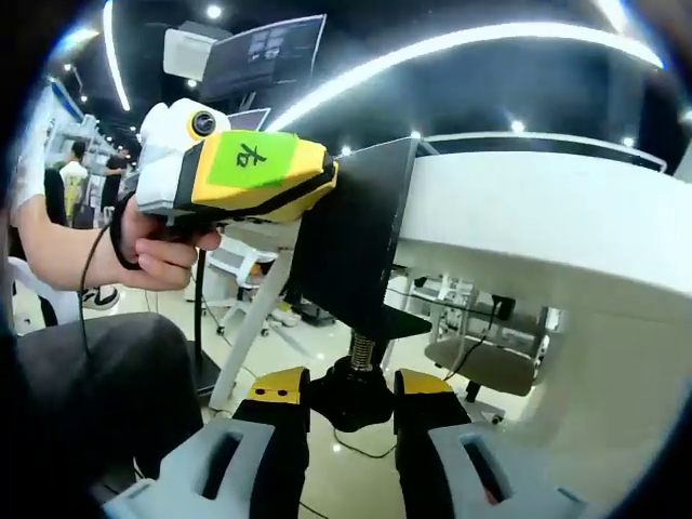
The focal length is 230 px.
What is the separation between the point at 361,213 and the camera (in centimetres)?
6.4

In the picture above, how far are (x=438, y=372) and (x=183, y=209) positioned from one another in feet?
5.81

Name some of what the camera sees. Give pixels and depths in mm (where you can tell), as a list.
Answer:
- white desk (562, 227)
- slanted white leg (254, 325): 646 mm
- fixture (357, 243): 63 mm
- black retaining knob (355, 398): 84 mm

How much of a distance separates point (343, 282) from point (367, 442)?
3.148 feet

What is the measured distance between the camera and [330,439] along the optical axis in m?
0.68

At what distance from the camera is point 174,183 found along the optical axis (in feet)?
0.23

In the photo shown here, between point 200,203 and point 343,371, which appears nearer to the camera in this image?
point 200,203

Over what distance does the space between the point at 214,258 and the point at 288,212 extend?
5.189 ft

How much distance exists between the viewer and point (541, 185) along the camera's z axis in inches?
1.31

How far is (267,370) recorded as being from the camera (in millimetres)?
1074

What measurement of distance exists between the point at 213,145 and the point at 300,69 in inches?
33.39

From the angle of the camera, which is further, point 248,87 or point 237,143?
point 248,87

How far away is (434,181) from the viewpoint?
5.2cm

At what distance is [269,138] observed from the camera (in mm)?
63

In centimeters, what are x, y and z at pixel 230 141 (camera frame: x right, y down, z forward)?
(-4.3, -4.1, 6.3)

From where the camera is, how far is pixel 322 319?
2032mm

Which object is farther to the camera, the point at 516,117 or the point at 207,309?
the point at 516,117

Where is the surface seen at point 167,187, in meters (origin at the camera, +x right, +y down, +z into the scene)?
(-0.082, -0.031, 0.070)
